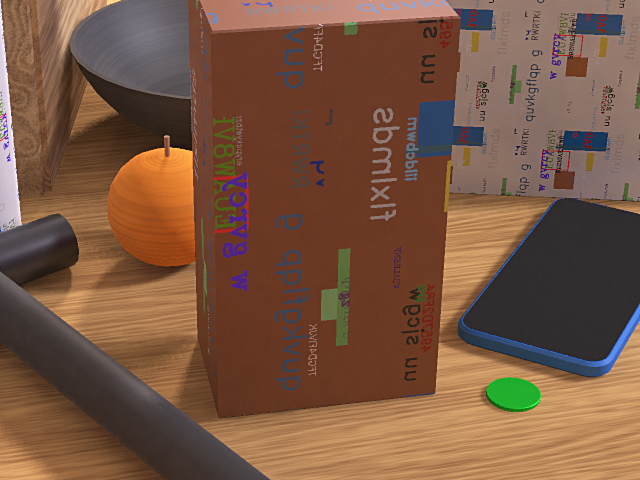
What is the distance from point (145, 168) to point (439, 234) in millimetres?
170

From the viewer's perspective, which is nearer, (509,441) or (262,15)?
(262,15)

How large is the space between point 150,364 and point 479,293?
0.537 feet

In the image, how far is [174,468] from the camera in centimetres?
54.6

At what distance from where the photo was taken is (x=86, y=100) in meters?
0.886

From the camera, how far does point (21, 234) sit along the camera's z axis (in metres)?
0.684

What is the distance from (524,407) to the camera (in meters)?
0.611

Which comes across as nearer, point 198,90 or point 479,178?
point 198,90

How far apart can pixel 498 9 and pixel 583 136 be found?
0.084 metres

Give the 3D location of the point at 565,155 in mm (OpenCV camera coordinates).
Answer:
(130, -45, 770)

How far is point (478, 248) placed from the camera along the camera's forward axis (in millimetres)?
734

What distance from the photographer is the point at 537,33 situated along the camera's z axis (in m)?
0.738

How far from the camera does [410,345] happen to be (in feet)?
1.988

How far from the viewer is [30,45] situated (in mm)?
733

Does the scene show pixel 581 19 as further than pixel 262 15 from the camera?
Yes

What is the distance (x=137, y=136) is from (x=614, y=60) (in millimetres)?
276

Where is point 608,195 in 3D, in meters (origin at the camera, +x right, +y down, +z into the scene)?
(0.155, -0.024, 0.780)
